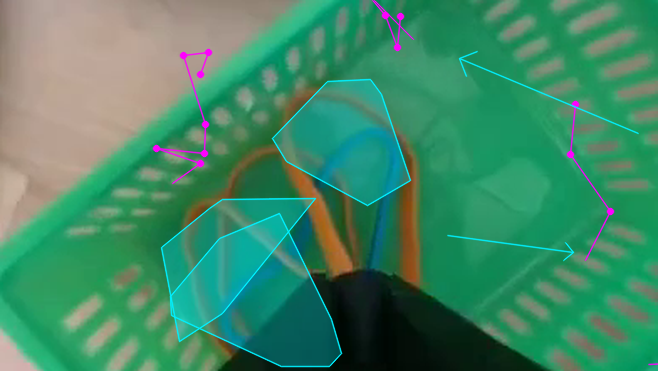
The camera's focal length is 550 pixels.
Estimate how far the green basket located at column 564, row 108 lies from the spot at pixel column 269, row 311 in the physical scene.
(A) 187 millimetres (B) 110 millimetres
(B)
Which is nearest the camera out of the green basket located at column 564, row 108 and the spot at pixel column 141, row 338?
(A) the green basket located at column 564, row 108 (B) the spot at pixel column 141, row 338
(B)
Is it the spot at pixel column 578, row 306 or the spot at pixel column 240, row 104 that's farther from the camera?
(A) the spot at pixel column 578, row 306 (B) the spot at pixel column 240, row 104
(A)
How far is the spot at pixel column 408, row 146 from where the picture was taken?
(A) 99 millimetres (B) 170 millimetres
(B)
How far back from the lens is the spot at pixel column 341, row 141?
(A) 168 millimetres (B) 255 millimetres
(A)
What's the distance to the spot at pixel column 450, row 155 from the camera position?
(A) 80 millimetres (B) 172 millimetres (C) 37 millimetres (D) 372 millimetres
(B)
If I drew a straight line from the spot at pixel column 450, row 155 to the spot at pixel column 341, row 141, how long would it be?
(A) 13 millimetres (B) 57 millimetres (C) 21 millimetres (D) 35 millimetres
(D)
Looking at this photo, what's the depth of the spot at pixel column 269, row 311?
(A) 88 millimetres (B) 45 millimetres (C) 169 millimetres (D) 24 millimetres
(C)
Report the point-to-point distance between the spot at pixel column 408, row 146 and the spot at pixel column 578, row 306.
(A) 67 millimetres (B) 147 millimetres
(A)
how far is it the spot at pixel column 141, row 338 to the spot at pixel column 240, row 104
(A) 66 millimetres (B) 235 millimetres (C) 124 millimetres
(A)
